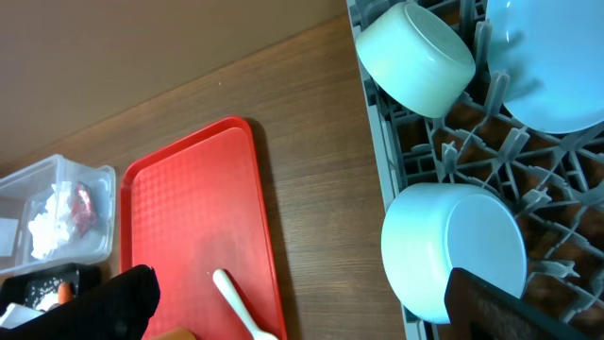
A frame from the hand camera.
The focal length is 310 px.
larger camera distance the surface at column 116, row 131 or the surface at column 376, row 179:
The surface at column 116, row 131
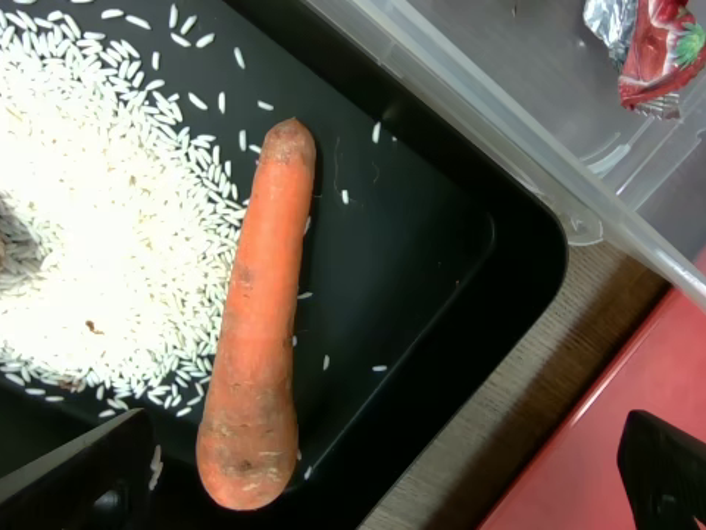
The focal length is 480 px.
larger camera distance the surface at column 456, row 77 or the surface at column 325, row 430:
The surface at column 325, row 430
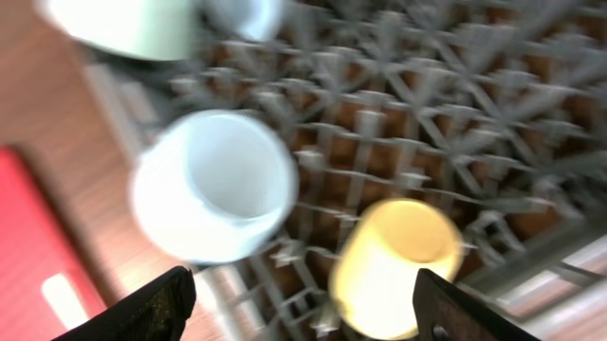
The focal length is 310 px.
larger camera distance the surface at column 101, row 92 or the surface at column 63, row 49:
The surface at column 63, row 49
